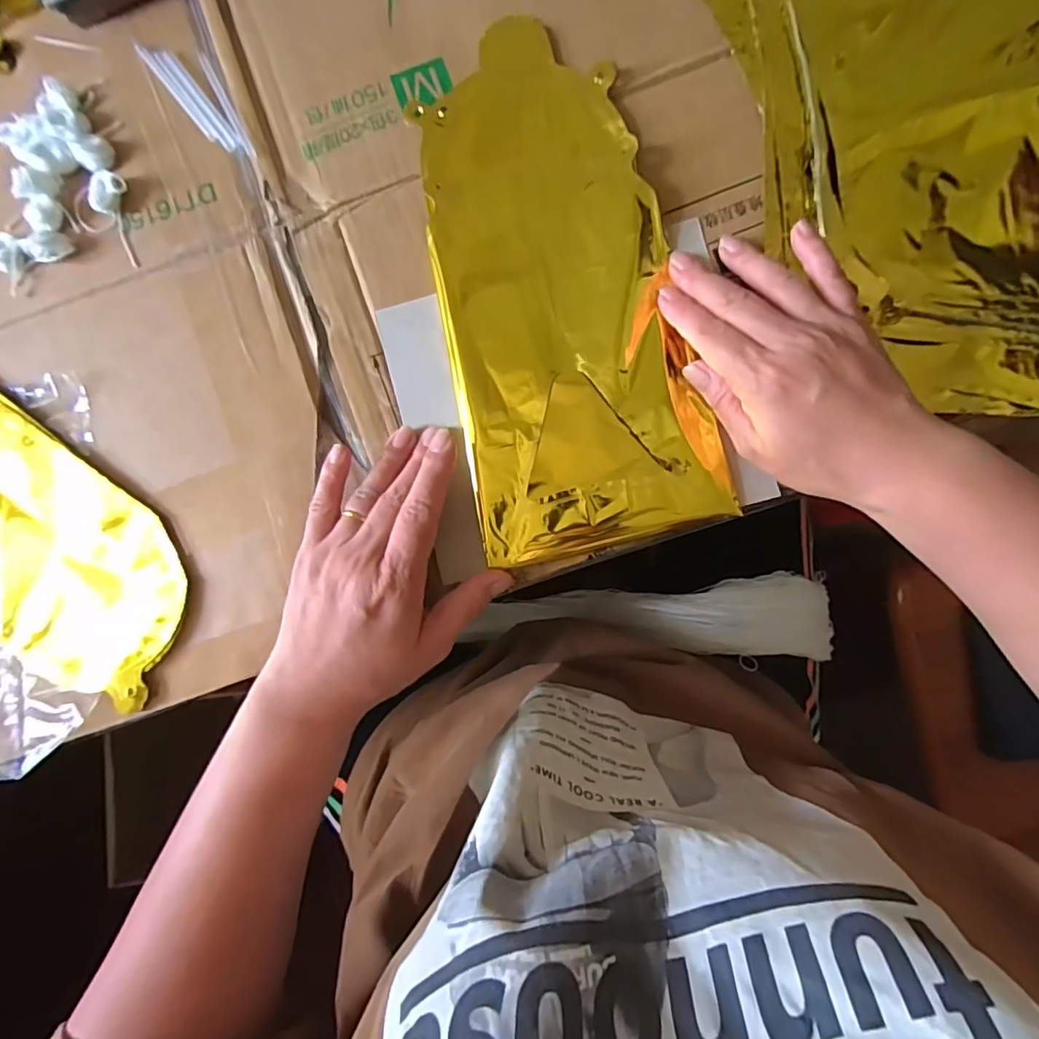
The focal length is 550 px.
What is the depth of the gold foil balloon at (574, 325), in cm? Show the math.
Edge pixels: (490, 27), (619, 544)
Real size ~ 30.2 cm
Size in pixels = sqrt((619 - 490)**2 + (544 - 27)**2) = 533 px
Depth = focal length * real size / size in pixels = 550 * 30.2 / 533 = 31.2 cm
